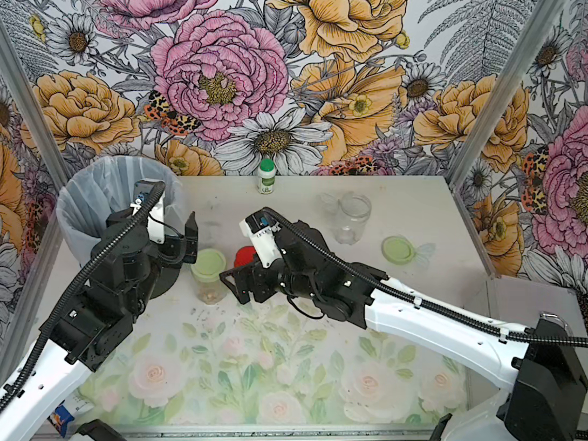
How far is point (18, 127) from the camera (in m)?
1.032
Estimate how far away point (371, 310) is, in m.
0.539
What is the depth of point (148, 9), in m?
0.893
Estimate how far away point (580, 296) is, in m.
0.818
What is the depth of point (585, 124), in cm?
80.9
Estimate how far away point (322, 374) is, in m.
0.871
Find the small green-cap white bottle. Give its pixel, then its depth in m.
(266, 183), 1.167 m
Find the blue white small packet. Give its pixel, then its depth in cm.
(60, 417), 78.6 cm
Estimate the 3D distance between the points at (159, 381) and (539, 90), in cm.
106.1
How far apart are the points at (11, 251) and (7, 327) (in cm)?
18.2
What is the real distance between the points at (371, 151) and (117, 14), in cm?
76.3
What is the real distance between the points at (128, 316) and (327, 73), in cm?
77.6
